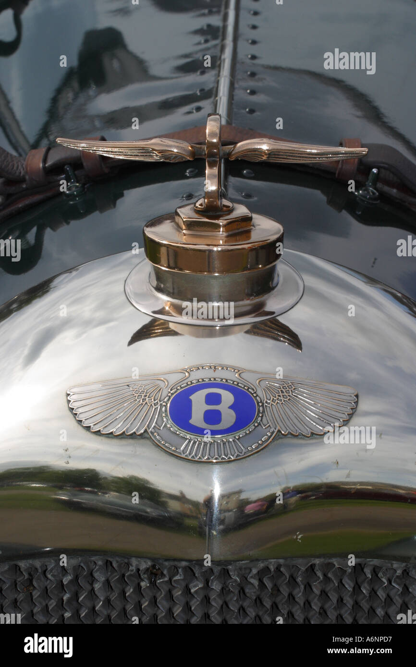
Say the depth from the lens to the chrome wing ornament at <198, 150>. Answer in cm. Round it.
56

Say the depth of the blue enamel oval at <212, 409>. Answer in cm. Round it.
52

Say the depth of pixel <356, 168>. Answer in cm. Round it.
72

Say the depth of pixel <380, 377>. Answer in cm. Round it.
55

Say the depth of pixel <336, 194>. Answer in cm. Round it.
73

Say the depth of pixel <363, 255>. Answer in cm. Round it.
68

